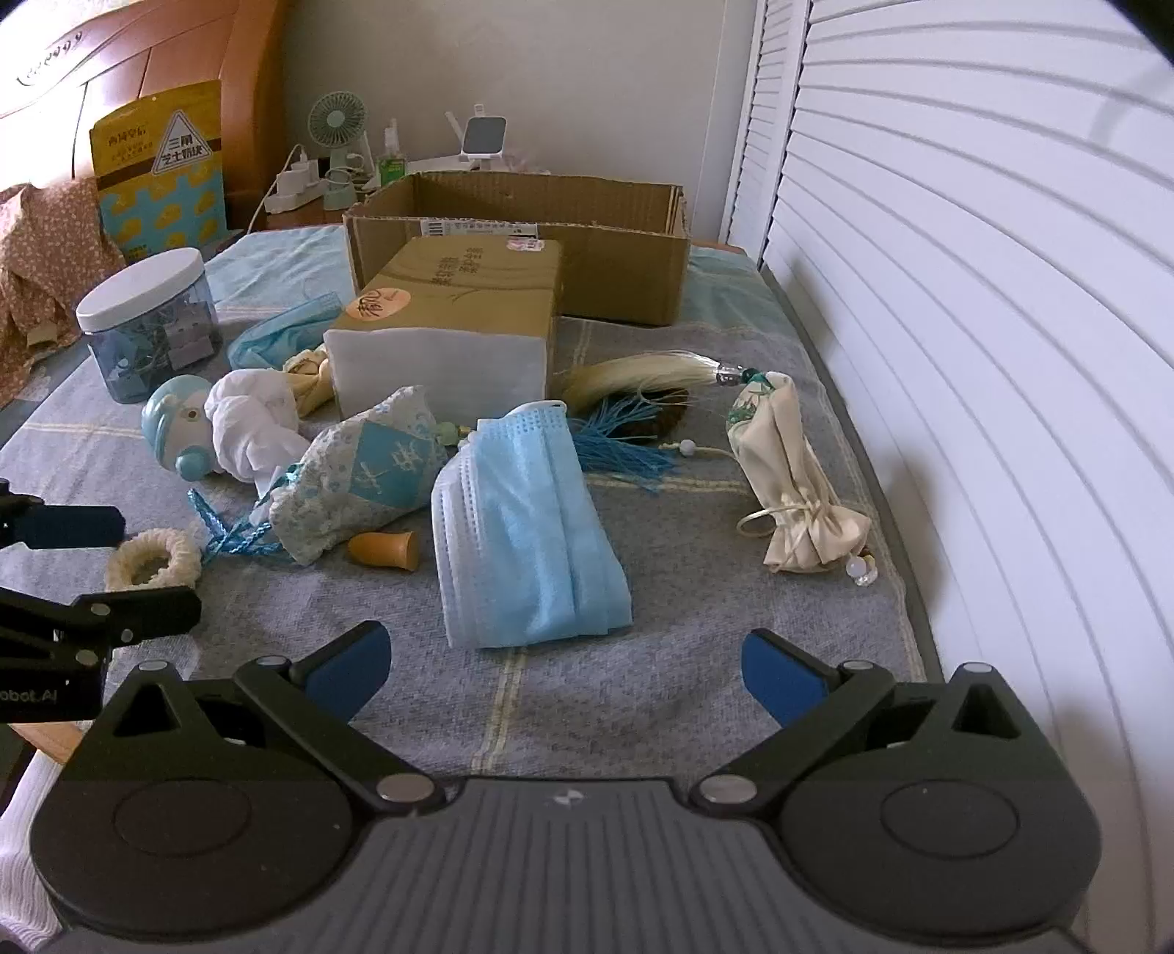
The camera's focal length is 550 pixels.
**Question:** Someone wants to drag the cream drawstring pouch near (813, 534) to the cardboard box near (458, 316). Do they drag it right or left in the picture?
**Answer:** left

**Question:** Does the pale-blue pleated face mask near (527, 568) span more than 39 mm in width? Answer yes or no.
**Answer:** yes

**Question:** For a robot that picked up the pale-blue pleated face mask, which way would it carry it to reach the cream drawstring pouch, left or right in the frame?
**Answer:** right

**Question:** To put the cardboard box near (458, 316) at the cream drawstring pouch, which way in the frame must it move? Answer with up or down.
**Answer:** down

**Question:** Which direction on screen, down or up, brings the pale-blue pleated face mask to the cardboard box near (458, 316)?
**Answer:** up

